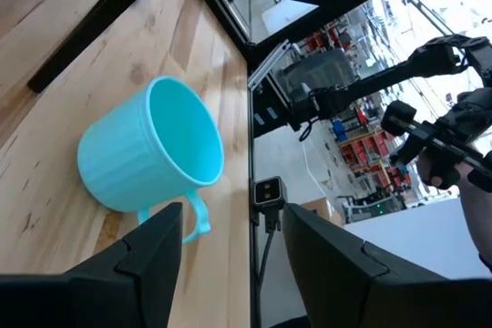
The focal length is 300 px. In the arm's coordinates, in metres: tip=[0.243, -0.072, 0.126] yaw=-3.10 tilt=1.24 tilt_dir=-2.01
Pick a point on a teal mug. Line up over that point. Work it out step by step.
Teal mug: at (151, 148)
Going straight down, the gripper lands at: (33, 286)
Gap right in the image ≈ 0.006 m
Gap up in the image ≈ 0.071 m
Image right, in the arm's axes = (cos(yaw), sin(yaw)) = (cos(-3.10), sin(-3.10)) = (-0.999, -0.042)
Image up, in the arm's axes = (-sin(yaw), cos(yaw)) = (0.042, -0.999)
Move = gap right * image right + gap up * image up = 0.006 * (-0.999, -0.042) + 0.071 * (0.042, -0.999) = (-0.003, -0.071) m
Target = tip + move = (0.243, -0.072) + (-0.003, -0.071) = (0.240, -0.143) m
Distance to move = sqrt((-0.003)^2 + (-0.071)^2) = 0.071 m
Already lined up (within 0.02 m)? 0.071 >= 0.02, so no
